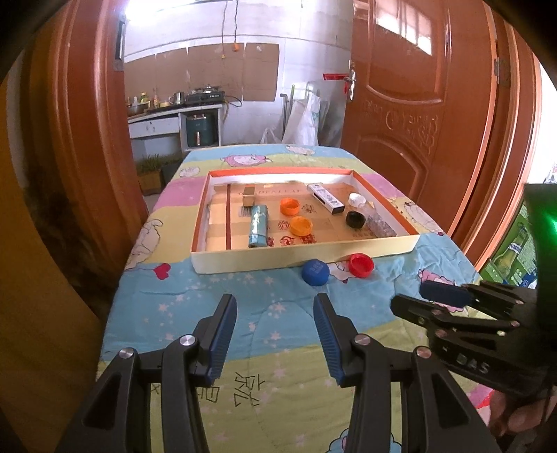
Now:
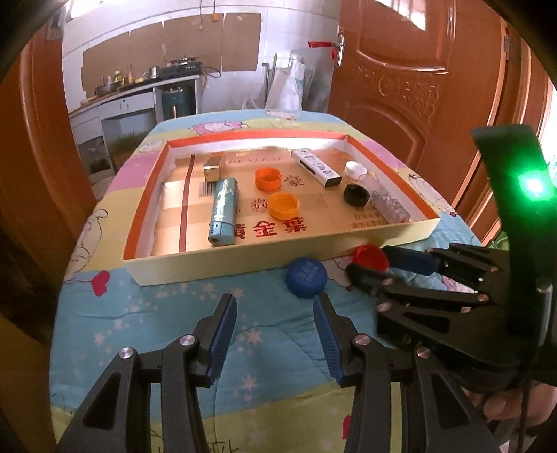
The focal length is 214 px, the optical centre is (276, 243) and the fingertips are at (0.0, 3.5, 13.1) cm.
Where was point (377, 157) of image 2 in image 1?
[375, 189]
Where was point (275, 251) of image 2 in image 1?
[295, 255]
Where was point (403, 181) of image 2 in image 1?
[395, 208]
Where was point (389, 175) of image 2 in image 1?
[384, 204]
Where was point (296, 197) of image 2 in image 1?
[310, 220]
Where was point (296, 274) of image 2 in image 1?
[309, 269]
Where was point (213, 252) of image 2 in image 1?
[252, 254]
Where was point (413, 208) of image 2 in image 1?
[399, 229]
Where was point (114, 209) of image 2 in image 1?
[168, 220]
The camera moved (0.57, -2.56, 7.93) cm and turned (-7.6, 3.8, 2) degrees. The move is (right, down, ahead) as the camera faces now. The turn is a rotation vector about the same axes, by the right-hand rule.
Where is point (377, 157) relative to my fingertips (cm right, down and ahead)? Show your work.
Same point in image 1: (375, 189)
Lens distortion: too large to triangulate
Estimated depth ~ 27.1 cm
Right of the camera ~ 14.8 cm
Down from the camera ~ -12.6 cm
Offset = (right, down, depth) - fingertips = (14.8, -12.6, 27.1) - (0.0, 3.5, 13.1) = (14.8, -16.1, 14.0) cm
Would closing now pinch that exact spot? no
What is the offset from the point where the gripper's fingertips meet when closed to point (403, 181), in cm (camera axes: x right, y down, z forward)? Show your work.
Same point in image 1: (395, 208)
Lens distortion: too large to triangulate
Estimated depth ~ 23.1 cm
Right of the camera ~ 16.3 cm
Down from the camera ~ -8.0 cm
Offset = (right, down, depth) - fingertips = (16.3, -8.0, 23.1) - (0.0, 3.5, 13.1) = (16.3, -11.5, 10.0) cm
Would closing now pinch that exact spot? no
